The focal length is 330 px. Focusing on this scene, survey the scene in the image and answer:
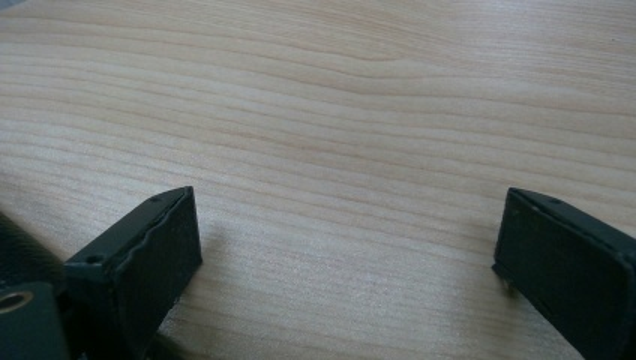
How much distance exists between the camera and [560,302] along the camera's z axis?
6.6cm

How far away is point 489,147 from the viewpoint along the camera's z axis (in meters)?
0.113

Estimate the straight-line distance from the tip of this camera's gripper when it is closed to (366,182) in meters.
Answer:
0.011

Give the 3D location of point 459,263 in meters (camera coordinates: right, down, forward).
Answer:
(0.041, 0.024, 0.095)

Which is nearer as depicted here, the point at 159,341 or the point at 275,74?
the point at 159,341

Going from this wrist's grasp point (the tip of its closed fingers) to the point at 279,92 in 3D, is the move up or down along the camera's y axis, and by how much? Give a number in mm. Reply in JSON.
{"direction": "up", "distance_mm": 40}

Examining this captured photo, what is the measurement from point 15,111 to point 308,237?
0.400 feet

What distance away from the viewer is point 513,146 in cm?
11.4

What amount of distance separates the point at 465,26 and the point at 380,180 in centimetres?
8.9

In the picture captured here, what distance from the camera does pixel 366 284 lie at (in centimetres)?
9.2

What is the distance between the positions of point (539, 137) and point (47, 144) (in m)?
0.176

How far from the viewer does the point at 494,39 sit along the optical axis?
5.48 inches

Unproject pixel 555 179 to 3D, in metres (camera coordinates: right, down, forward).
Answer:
(0.079, 0.000, 0.107)

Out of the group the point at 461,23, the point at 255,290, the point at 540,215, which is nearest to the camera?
the point at 540,215

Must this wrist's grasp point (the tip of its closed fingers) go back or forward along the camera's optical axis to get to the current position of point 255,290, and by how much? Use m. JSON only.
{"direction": "back", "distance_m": 0.021}

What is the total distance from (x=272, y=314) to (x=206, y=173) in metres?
0.051

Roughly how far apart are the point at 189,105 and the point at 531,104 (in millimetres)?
129

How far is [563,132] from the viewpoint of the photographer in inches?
4.57

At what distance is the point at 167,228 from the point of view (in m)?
0.070

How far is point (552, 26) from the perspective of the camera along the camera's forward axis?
14.3cm

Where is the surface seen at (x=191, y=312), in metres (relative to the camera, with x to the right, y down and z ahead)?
(-0.035, 0.037, 0.089)

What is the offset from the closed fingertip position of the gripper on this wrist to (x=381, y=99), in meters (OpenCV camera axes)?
(0.016, -0.037, 0.012)

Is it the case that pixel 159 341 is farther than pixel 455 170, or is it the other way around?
pixel 455 170

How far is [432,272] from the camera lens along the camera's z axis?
0.307ft

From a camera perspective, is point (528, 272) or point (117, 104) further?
point (117, 104)

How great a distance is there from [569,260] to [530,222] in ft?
0.036

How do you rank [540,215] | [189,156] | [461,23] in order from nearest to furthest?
[540,215] < [189,156] < [461,23]
